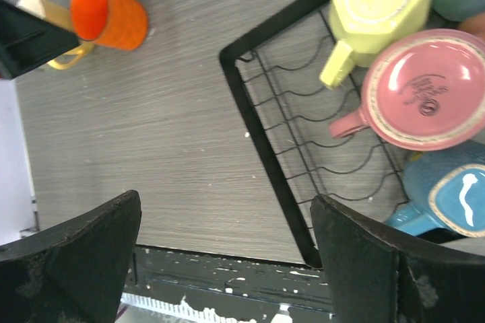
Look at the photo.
Query: The yellow cup at (370,23) is on the left or the right of the end effector? Answer in JSON.
Result: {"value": "right"}
Query: Find the left/right offset of the blue mug at (459,178) relative to the tips of the gripper. Answer in meters. Answer in JSON. Count right as positive.
Result: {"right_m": 0.171}
Query: Along the approach direction, how far must the gripper still advance to reach the bottom-up pink mug at (433,89), in meters? Answer in JSON.
Result: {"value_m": 0.090}
Query: How far must the fingertips go to be at the orange cup at (110,21), in meters? Answer in JSON.
Result: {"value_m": 0.386}
Query: Checking alignment with the bottom-up pink mug at (433,89): does the arm go left or right? Answer in JSON.
Result: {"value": "right"}
Query: What advance is still needed to bring the fingertips level with the blue mug at (459,178), in meters? Answer in JSON.
Result: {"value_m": 0.046}
